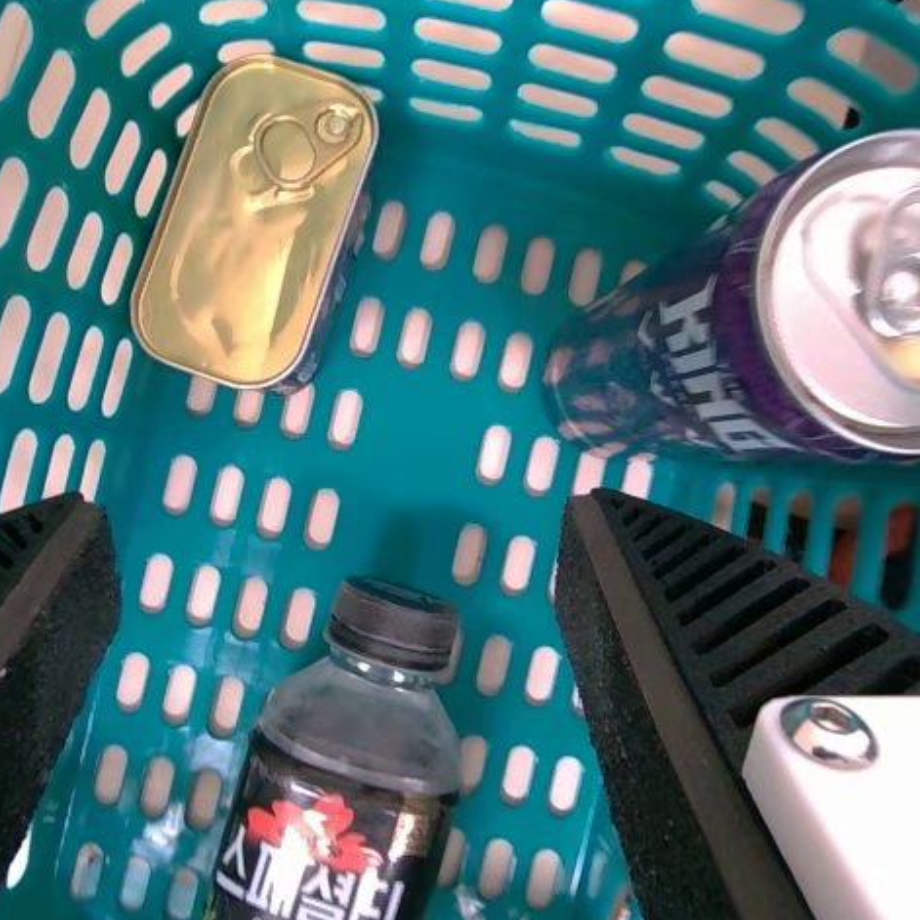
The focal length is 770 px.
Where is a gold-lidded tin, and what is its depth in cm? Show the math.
Location: (254, 223)
Opposite edges: (208, 377), (312, 66)
Span in the image = sqrt((312 - 208)**2 + (377 - 66)**2) = 328 px
Actual span ~ 10.3 cm
Depth = focal length * actual span / span in the image = 770 * 10.3 / 328 = 24.2 cm
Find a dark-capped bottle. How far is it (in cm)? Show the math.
Location: (331, 819)
Opposite edges: (250, 742), (458, 796)
Span in the image = sqrt((458 - 250)**2 + (796 - 742)**2) = 215 px
Actual span ~ 6.2 cm
Depth = focal length * actual span / span in the image = 770 * 6.2 / 215 = 22.2 cm
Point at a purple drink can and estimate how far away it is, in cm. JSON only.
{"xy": [797, 303], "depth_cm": 13.1}
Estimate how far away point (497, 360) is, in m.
0.282
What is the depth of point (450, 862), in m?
0.278
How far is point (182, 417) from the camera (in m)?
0.281
